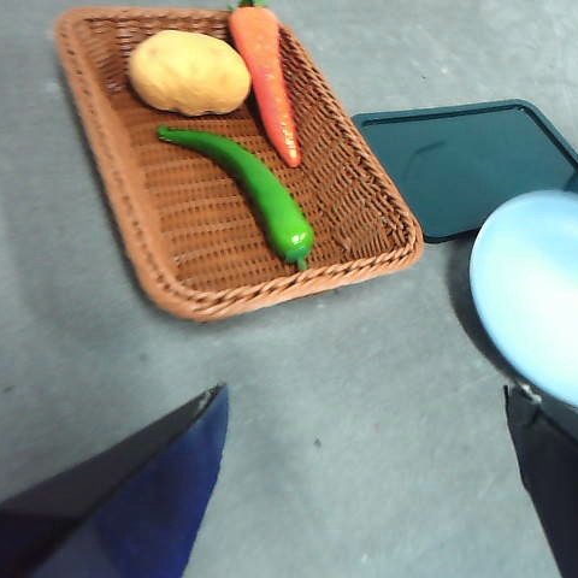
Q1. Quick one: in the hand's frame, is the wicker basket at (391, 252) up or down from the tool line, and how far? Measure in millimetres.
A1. down 36

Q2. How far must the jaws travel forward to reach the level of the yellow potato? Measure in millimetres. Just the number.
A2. 336

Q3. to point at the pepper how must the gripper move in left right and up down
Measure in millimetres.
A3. left 89, up 3

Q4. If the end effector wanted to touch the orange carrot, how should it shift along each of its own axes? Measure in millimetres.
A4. left 81, up 76, forward 370

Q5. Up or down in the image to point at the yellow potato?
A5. up

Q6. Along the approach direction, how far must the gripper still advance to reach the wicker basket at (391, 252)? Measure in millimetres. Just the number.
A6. 248

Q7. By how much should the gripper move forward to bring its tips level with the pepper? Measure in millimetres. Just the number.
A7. 295

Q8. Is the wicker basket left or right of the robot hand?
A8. right

